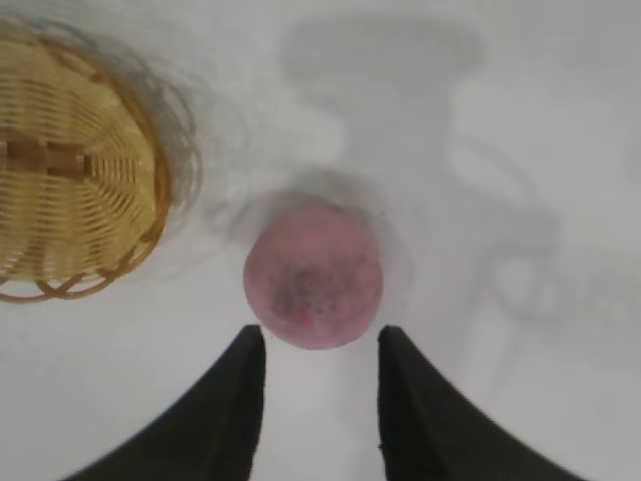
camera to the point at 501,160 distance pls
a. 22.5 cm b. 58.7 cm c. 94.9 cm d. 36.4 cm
a
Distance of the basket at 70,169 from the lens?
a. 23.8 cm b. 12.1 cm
a
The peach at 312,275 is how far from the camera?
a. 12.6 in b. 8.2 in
b
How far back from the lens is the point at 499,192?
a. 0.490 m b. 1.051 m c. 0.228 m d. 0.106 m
c
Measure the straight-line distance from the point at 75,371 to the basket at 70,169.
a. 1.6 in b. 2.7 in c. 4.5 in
c
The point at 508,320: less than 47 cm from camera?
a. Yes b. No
a
